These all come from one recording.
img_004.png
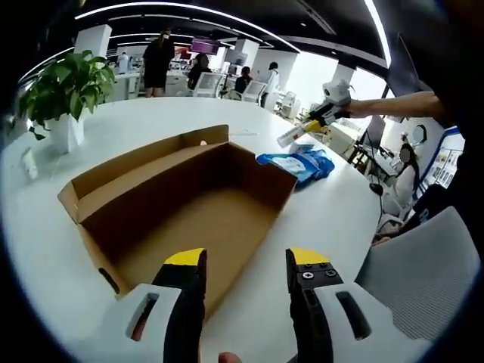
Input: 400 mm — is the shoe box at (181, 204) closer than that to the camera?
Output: yes
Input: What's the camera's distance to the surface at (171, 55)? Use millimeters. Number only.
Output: 1743
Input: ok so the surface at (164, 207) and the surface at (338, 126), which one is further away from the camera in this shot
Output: surface at (338, 126)
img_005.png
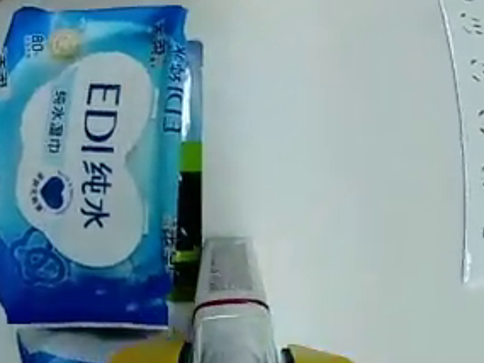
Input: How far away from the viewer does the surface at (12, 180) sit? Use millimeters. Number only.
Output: 165
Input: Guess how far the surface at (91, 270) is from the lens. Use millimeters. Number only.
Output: 168
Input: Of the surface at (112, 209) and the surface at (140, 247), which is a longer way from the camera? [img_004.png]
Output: surface at (140, 247)
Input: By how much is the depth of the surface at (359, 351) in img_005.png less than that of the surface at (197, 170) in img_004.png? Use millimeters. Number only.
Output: 48
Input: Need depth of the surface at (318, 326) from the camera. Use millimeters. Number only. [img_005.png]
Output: 212
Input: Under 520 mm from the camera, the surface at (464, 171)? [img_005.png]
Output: yes
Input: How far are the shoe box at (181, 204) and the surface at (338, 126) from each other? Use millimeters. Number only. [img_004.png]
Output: 2716
